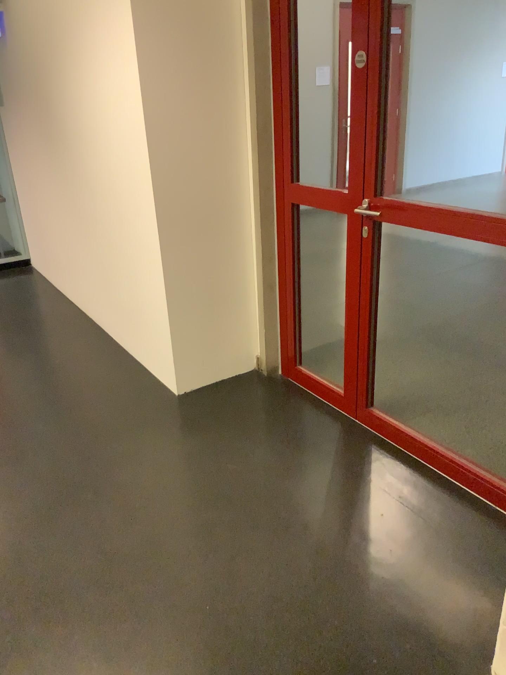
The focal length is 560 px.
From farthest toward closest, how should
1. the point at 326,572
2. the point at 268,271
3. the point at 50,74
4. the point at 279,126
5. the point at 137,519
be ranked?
the point at 50,74
the point at 268,271
the point at 279,126
the point at 137,519
the point at 326,572

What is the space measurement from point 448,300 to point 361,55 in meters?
2.42

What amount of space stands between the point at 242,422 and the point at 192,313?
2.09 ft

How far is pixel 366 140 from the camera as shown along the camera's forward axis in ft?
7.42

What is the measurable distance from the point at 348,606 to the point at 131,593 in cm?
71

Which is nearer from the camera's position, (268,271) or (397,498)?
(397,498)

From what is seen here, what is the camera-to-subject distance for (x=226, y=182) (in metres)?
2.87

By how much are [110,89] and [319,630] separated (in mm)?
2509

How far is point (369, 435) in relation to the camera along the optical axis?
2641 millimetres

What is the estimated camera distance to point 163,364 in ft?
10.2

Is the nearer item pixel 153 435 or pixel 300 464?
pixel 300 464

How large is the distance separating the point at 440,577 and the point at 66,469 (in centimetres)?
161

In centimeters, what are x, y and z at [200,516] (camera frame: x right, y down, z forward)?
(-20, 73, 219)

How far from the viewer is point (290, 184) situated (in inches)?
108

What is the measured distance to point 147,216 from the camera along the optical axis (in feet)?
9.02

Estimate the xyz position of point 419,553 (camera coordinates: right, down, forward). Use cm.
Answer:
(59, 78, 197)

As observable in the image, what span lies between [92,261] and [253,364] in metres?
1.39

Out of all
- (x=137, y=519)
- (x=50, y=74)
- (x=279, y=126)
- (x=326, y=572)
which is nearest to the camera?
(x=326, y=572)

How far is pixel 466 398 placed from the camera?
9.53 ft

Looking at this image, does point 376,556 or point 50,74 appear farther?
point 50,74

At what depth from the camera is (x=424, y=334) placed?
3.69 m

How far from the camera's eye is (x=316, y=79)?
9.56 feet

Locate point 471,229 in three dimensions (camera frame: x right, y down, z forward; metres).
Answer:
(0.77, -0.35, 1.96)
